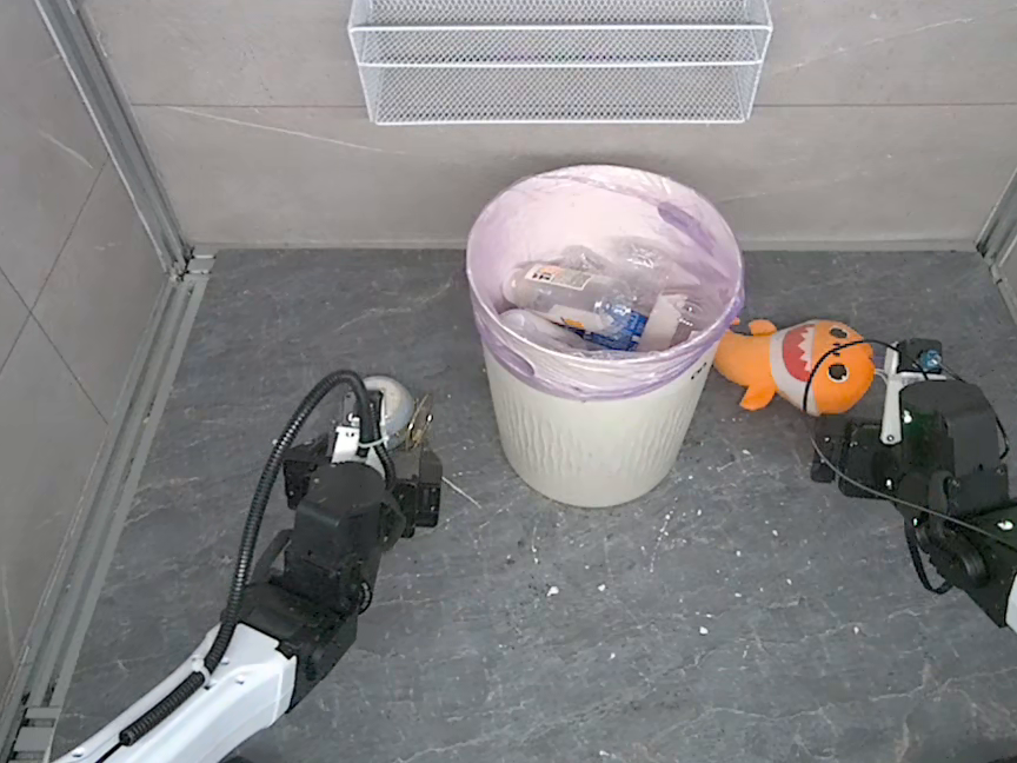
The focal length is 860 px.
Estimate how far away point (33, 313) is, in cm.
93.6
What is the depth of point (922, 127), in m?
1.102
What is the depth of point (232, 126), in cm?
109.9
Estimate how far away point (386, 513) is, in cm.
66.6
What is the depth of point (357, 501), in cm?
63.0
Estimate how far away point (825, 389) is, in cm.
98.7
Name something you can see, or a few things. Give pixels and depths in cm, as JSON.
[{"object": "white wire mesh basket", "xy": [471, 54], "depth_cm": 95.2}, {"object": "cream ribbed trash bin", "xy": [569, 448], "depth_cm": 86.4}, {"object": "pink bin liner bag", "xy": [589, 283], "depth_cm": 84.9}]
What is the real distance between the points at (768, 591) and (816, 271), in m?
0.489
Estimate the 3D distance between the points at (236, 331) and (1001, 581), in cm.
92.9
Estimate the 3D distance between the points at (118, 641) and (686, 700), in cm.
58.3
